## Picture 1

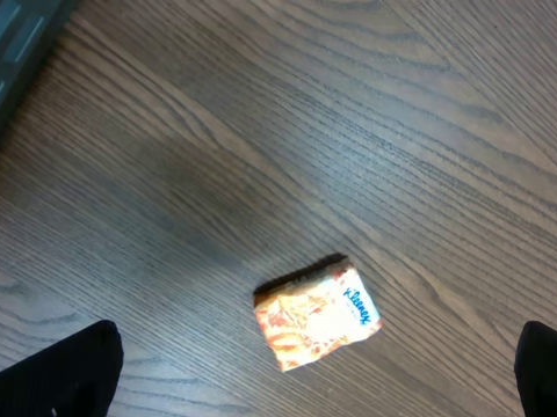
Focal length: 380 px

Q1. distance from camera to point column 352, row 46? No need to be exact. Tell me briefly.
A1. 9 in from the camera.

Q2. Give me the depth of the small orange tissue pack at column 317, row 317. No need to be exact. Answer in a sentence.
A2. It's about 10 in away.

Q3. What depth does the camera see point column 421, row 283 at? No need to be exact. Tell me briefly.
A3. About 11 in from the camera.

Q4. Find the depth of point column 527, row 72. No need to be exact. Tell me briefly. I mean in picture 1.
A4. 10 in.

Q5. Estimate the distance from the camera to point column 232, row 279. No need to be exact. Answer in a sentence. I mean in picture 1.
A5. The depth is 10 in.

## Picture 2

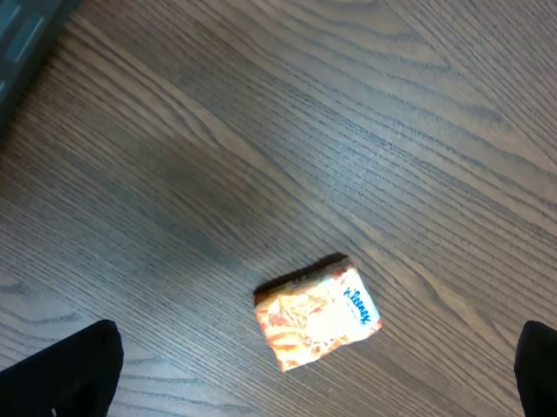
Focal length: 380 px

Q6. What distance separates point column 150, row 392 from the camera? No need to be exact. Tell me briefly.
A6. Roughly 11 in from the viewpoint.

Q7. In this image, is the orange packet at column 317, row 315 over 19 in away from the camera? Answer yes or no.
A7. No.

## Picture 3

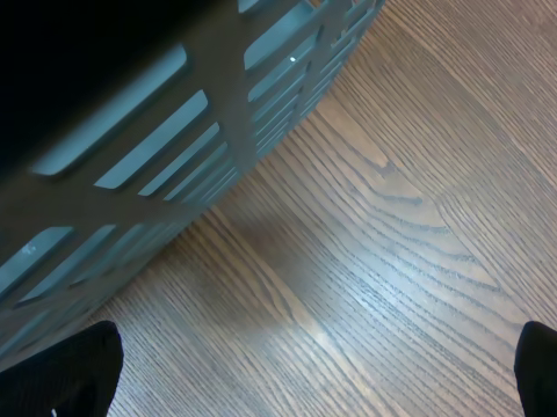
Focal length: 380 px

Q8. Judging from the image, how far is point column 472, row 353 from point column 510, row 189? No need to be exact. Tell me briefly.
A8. 5 in or so.

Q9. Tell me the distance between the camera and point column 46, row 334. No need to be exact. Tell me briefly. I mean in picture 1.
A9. Roughly 10 in.

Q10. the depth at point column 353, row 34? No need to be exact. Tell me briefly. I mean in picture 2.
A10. Roughly 9 in.

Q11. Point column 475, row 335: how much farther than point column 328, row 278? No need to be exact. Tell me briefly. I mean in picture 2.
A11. Roughly 2 in farther from the camera.

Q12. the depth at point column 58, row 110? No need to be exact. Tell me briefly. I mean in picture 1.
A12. Somewhere near 9 in.

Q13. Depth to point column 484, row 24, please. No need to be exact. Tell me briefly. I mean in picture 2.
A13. Approximately 9 in.

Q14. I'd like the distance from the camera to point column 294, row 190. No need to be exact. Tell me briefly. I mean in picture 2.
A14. Estimated at 10 in.

